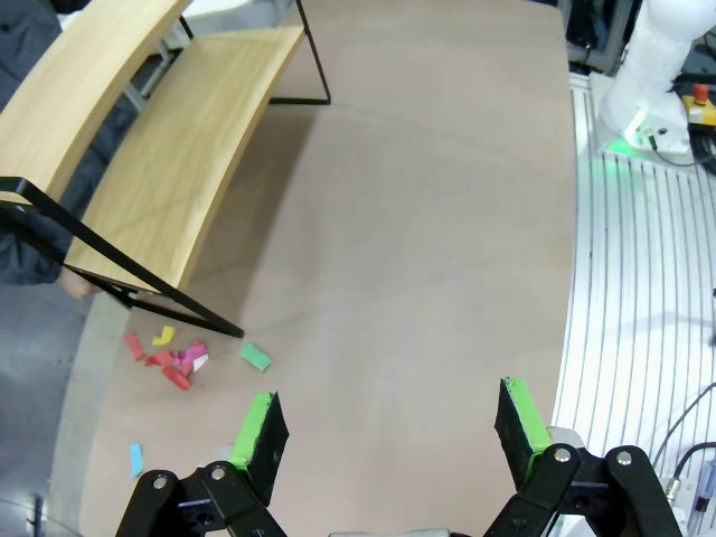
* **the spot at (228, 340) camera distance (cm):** 51.0
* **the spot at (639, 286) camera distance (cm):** 58.6
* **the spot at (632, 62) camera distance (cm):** 56.0
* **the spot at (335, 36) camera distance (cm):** 71.3
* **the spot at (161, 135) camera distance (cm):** 45.1
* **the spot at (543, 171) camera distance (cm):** 53.5
